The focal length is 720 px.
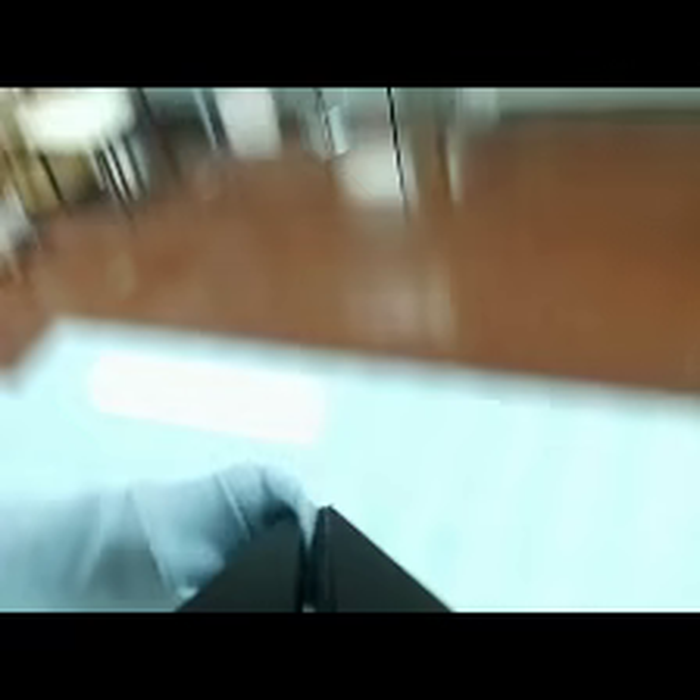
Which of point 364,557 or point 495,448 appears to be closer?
point 364,557

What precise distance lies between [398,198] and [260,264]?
235 mm

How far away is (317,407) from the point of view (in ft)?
2.847

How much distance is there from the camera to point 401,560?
2.355 ft

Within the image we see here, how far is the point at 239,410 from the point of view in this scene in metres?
0.896

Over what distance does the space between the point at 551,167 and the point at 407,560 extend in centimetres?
66.2

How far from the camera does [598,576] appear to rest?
0.665 metres

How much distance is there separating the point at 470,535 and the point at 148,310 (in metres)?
0.585

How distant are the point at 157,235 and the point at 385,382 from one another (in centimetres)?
52.7

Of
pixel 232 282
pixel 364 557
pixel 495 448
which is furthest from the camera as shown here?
pixel 232 282

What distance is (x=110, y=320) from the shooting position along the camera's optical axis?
106.3 centimetres

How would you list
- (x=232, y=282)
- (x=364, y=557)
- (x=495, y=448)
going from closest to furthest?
(x=364, y=557), (x=495, y=448), (x=232, y=282)

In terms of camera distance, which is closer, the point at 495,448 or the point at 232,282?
the point at 495,448

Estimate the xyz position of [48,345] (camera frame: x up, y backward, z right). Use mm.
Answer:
(65, -1060, -378)

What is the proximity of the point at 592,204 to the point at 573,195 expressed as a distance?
32 mm

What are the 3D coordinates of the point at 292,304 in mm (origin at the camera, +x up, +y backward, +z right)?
(118, -999, -16)

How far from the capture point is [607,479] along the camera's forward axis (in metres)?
0.723

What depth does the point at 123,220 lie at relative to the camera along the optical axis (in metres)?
1.240

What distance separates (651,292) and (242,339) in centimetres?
51.9

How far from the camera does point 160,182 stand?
130.1cm

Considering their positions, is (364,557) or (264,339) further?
(264,339)

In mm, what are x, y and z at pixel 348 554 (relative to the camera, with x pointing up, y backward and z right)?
(-37, -160, 10)

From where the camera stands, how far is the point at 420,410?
0.830 meters
